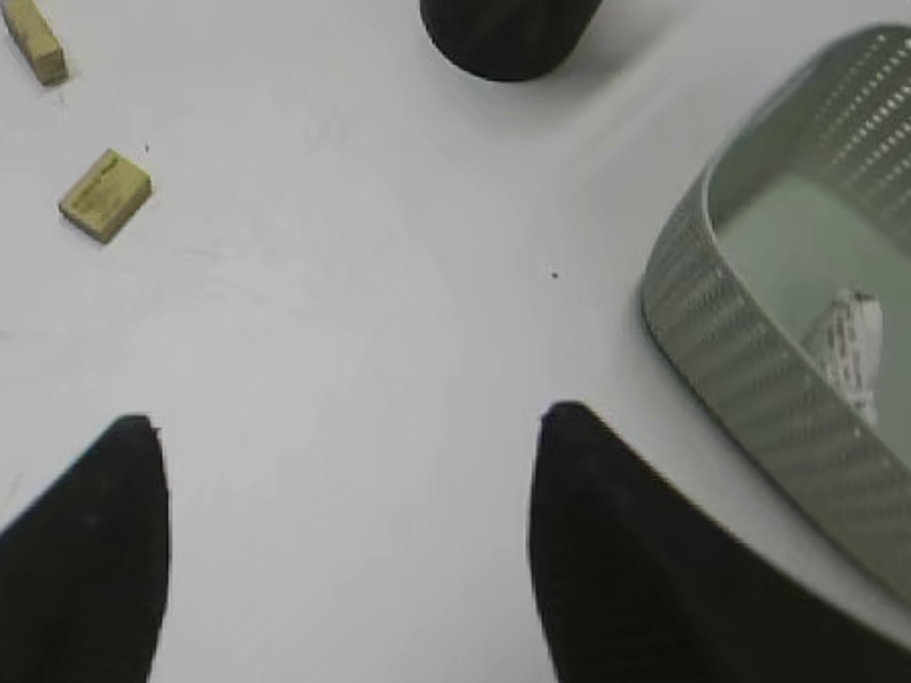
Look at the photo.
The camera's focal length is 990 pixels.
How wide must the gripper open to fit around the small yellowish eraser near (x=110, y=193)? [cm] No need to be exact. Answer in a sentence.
The width of the small yellowish eraser near (x=110, y=193) is 3 cm.

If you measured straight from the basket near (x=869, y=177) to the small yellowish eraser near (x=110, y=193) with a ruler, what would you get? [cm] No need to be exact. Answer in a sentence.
The distance separating the basket near (x=869, y=177) and the small yellowish eraser near (x=110, y=193) is roughly 32 cm.

